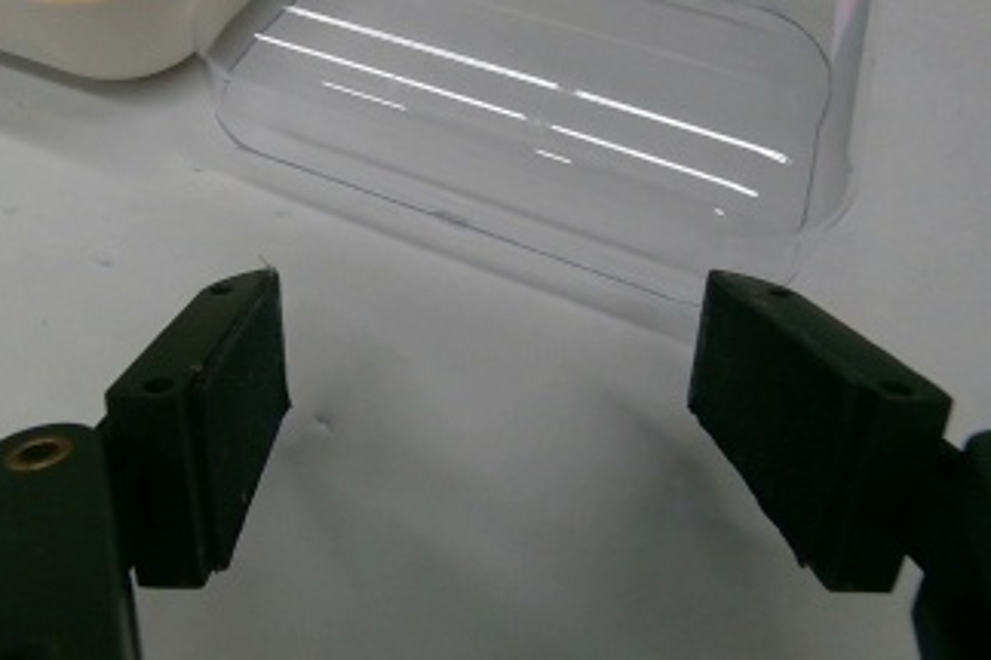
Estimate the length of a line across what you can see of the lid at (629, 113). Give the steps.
Real size ≈ 14.3 cm
Edges: (219, 113), (851, 113)
Size in pixels = 851 - 219 = 632 px
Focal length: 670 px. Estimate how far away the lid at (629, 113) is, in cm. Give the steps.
Depth = focal length × real size / size in pixels = 670 × 14.3 / 632 = 15.2 cm
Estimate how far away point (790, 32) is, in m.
0.165
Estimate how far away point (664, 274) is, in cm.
12.7
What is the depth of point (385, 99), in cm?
15.1
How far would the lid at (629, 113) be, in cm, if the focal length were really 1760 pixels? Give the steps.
Depth = focal length × real size / size in pixels = 1760 × 14.3 / 632 = 39.8 cm
